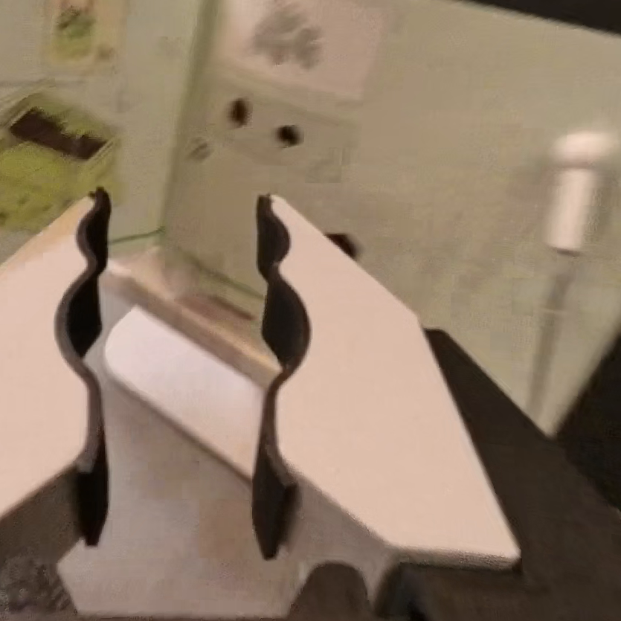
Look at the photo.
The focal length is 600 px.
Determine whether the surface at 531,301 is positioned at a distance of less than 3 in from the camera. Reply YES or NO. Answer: NO
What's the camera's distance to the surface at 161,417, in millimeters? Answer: 332 mm
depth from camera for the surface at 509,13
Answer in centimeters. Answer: 14.4 cm
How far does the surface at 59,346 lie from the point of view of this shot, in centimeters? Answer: 8.3 cm
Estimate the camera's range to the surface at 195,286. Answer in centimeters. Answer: 20.5 cm
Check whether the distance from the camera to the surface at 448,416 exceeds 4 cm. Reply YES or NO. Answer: YES
